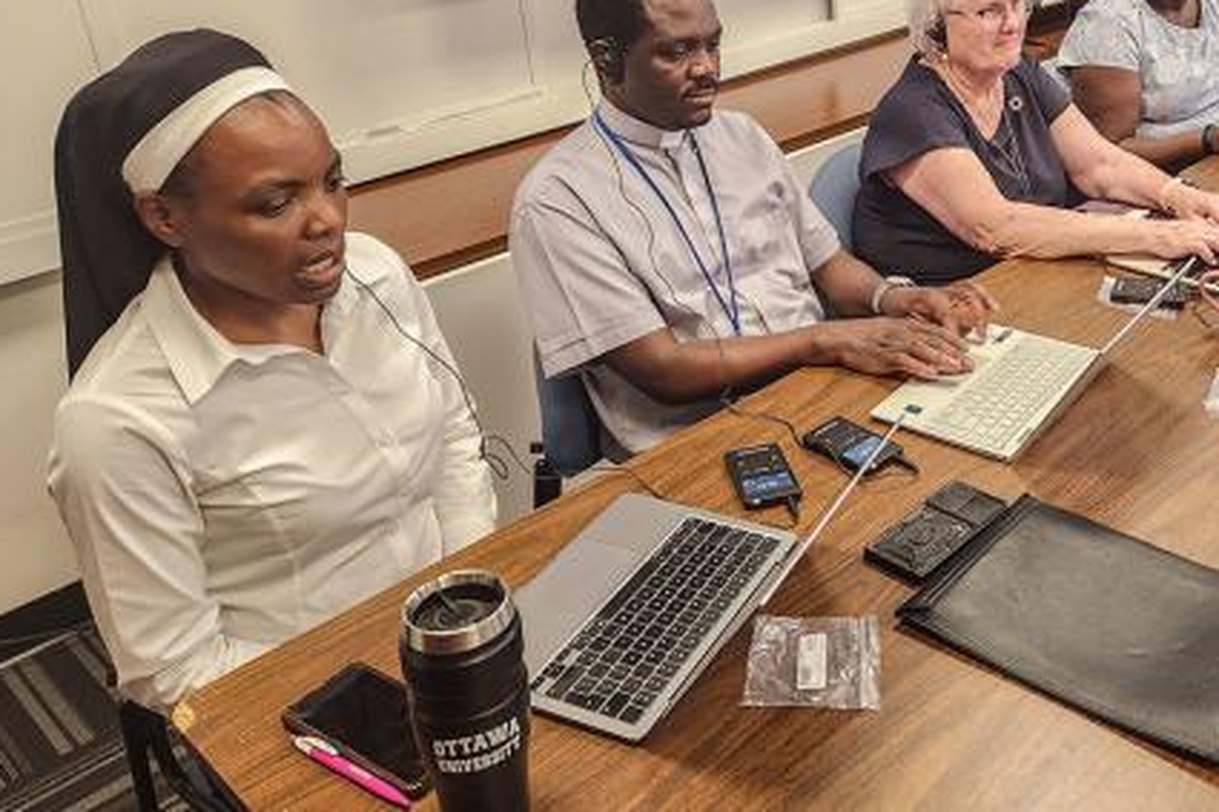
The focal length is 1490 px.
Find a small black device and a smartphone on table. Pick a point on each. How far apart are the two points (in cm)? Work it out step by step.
Small black device: pixel (933, 532), depth ≈ 140.1 cm
Smartphone on table: pixel (365, 724), depth ≈ 122.0 cm
Difference in the image plane ≈ 49.8 cm
Depth difference = 140.1 − 122.0 = 18.1 cm
Straight-line distance = √(difference in the image plane² + depth difference²) = √(49.8² + 18.1²) = 53.0 cm
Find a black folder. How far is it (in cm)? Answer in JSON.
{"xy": [1122, 629], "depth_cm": 126.9}
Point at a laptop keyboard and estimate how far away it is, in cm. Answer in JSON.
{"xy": [655, 621], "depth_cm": 129.3}
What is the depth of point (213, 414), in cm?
141.1
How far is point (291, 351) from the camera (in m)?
1.469
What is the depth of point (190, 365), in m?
1.395
